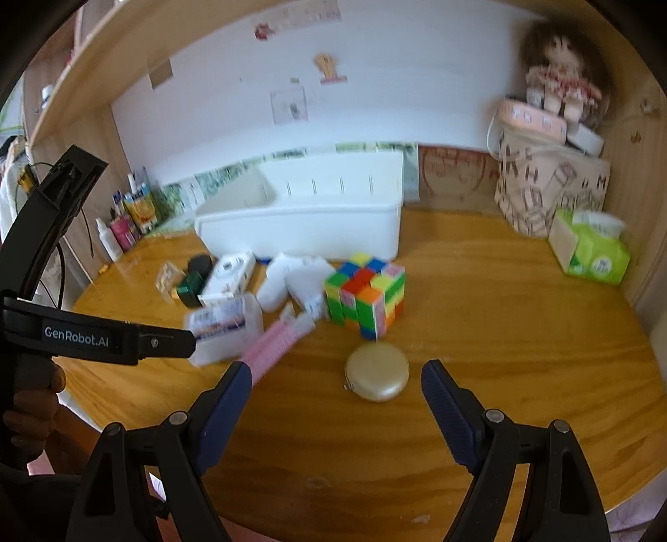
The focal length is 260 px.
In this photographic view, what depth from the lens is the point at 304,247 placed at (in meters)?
0.327

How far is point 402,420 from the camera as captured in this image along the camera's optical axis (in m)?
0.184

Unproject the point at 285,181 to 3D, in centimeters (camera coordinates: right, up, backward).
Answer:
(-11.2, 24.1, -50.6)

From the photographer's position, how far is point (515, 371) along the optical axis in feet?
0.629

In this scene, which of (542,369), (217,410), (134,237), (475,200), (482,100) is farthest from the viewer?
(134,237)

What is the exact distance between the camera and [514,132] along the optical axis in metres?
0.265

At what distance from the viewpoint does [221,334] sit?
23.0cm

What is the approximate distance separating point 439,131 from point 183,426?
51.6cm

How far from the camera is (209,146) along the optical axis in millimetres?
469

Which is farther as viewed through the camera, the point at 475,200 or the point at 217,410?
the point at 475,200

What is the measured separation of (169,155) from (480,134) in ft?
2.343

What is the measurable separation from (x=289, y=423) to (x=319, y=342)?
87 mm

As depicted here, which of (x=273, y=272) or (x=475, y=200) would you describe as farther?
(x=475, y=200)

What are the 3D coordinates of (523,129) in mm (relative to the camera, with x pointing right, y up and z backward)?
(273, 243, -244)

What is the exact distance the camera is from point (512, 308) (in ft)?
0.795

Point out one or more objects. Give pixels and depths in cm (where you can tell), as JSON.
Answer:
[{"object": "gold case", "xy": [377, 377], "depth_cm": 19.7}, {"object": "green tissue box", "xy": [591, 247]}, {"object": "cube", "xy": [365, 293], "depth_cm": 21.4}, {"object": "patterned bag", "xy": [550, 184]}, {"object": "doll", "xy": [559, 79]}]

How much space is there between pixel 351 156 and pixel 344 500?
19.93 inches

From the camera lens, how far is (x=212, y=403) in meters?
0.077
